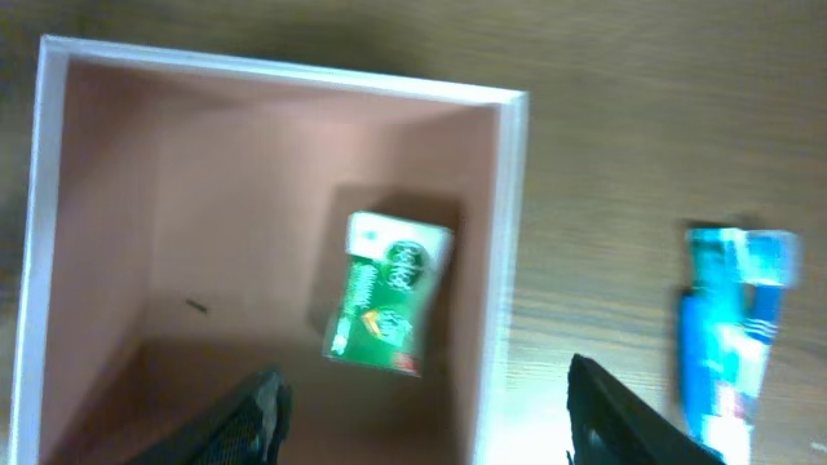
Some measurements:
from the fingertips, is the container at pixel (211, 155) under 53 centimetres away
Yes.
